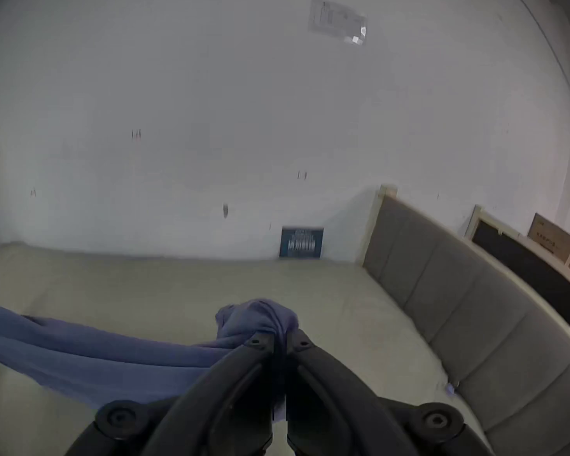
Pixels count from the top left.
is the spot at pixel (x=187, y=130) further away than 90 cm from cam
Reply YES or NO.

NO

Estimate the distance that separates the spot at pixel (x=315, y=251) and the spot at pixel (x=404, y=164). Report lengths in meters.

around 0.539 m

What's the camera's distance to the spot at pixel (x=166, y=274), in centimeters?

around 68.0 cm

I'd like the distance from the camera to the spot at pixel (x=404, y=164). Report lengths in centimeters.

around 82.9 cm

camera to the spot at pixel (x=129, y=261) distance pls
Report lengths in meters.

around 0.705 m

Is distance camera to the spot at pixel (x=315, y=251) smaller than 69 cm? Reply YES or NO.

NO

